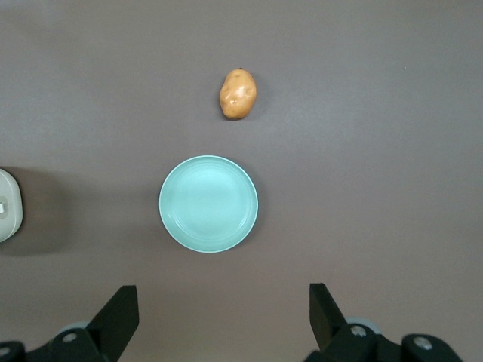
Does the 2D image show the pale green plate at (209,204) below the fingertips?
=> no
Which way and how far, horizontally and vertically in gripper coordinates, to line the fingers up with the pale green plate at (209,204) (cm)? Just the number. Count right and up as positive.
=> [-6.5, -5.0]
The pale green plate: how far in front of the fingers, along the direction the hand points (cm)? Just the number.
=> 43.5
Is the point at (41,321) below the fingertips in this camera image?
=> yes
